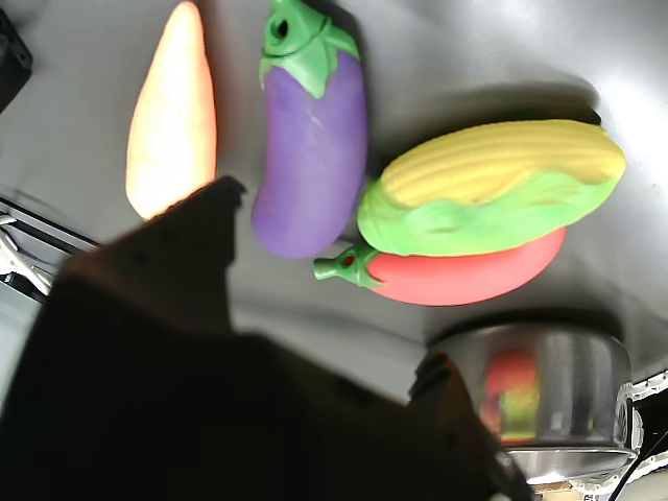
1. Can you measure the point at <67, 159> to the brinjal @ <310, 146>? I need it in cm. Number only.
18.6
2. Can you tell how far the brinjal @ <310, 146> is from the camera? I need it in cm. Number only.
16.6
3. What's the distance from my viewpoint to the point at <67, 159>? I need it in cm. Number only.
25.1
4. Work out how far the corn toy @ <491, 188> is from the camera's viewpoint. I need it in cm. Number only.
15.2
